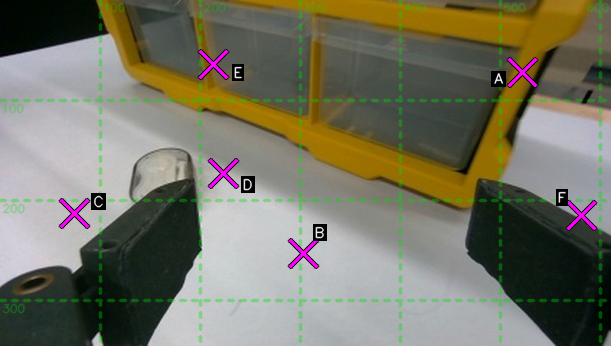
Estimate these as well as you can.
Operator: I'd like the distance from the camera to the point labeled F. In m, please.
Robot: About 0.209 metres
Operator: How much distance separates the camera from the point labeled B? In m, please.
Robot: About 0.184 metres
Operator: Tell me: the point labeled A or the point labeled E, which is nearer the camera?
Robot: The point labeled A
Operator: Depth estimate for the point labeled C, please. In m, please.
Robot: About 0.206 metres
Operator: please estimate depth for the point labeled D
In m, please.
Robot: About 0.241 metres
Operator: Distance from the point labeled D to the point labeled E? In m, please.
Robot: About 0.113 metres
